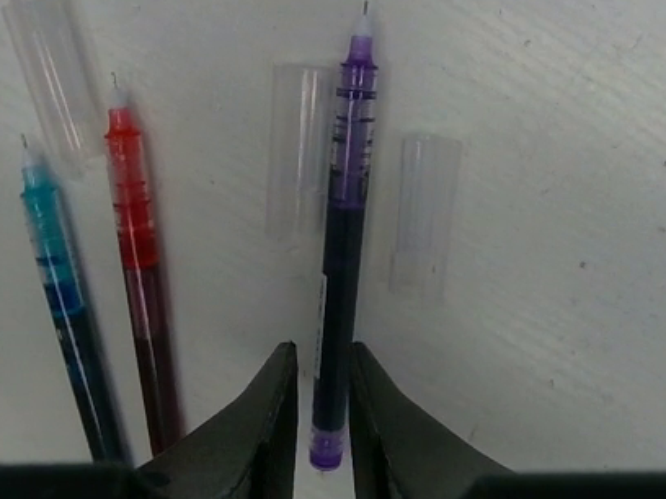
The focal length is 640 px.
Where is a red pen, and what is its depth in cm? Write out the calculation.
Location: (141, 286)
Opposite edges: (124, 279), (164, 274)
Size in pixels = sqrt((164 - 124)**2 + (279 - 274)**2) = 40 px
Physical size ~ 1.0 cm
Depth = focal length * physical size / size in pixels = 640 * 1.0 / 40 = 16.0 cm
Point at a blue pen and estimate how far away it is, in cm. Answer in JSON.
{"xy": [64, 318], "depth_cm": 17.3}
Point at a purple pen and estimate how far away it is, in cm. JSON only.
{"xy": [341, 235], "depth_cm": 15.8}
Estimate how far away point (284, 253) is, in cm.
16.8
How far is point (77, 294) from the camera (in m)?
0.173
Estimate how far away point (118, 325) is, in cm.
17.9
